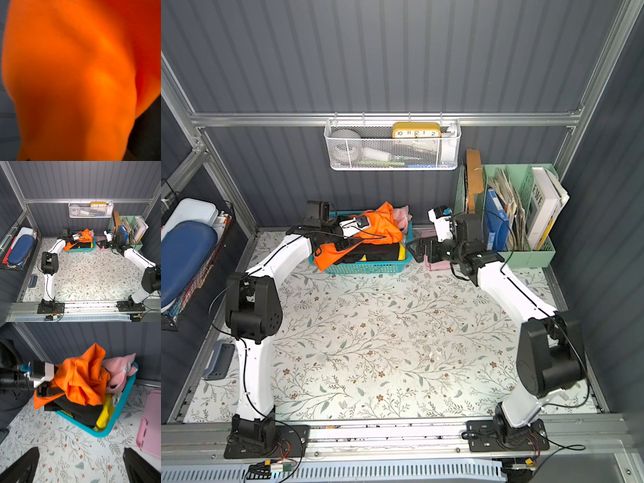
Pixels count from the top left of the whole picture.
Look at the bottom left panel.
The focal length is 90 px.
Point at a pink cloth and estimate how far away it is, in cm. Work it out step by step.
Location: (117, 368)
Edges: (118, 356), (123, 389)
Size in pixels = √((123 − 118)² + (389 − 356)²) = 33 px
True size ≈ 9.0 cm
Depth = focal length × true size / size in pixels = 90 × 9.0 / 33 = 24.5 cm
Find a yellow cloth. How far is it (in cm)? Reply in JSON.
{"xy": [104, 411], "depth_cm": 24.9}
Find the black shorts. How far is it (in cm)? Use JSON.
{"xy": [82, 408], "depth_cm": 24.0}
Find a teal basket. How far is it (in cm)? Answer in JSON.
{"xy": [117, 411], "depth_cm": 23.9}
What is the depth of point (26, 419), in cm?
55.0
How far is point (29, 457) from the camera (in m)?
0.076
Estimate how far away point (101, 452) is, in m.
0.299
